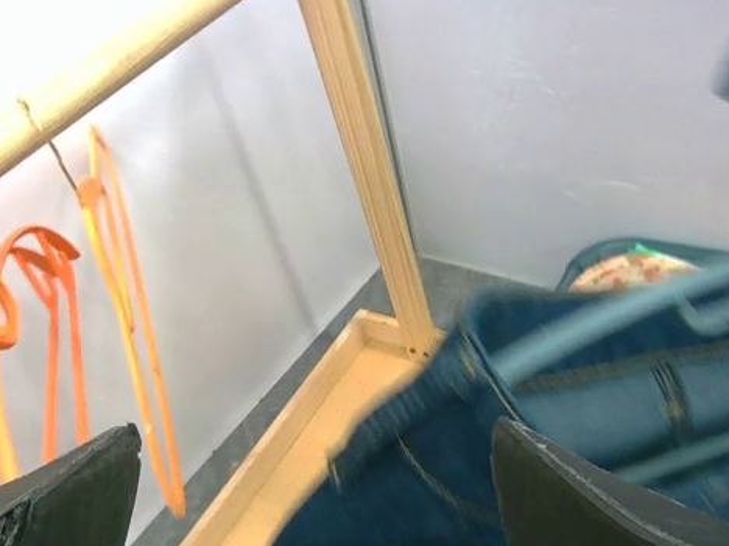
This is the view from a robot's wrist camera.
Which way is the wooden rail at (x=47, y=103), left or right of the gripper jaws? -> left
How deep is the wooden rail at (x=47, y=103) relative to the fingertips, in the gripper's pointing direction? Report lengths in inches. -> 11.0 inches
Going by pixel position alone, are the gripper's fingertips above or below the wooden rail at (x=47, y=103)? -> below
